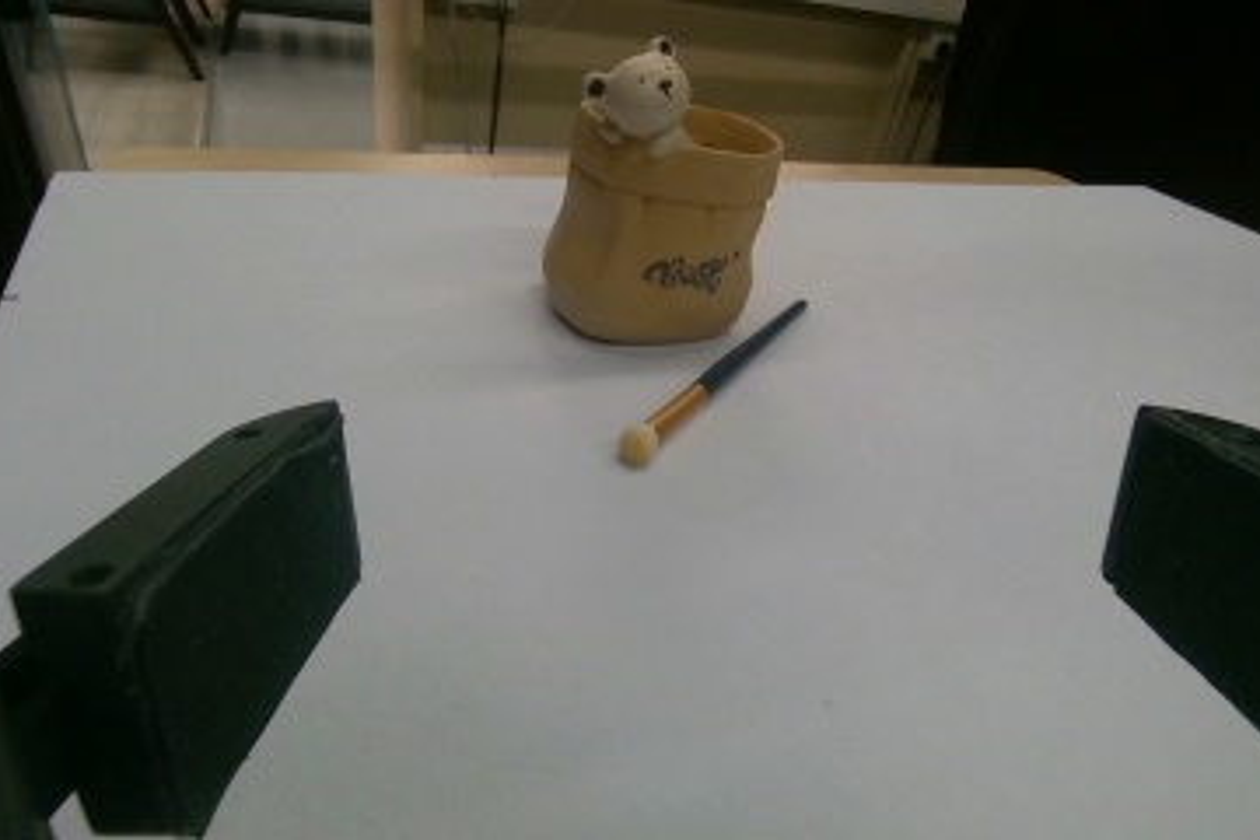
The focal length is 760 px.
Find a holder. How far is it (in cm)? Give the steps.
Position in the image: (663, 225)
Opposite edges: (566, 202), (753, 248)
Size in pixels = sqrt((753 - 566)^2 + (248 - 202)^2) = 193 px
True size ≈ 7.2 cm
Distance from the camera = focal length * true size / size in pixels = 760 * 7.2 / 193 = 28.4 cm
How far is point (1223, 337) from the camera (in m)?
0.413
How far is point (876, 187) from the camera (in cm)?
53.6
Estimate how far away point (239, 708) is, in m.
0.068
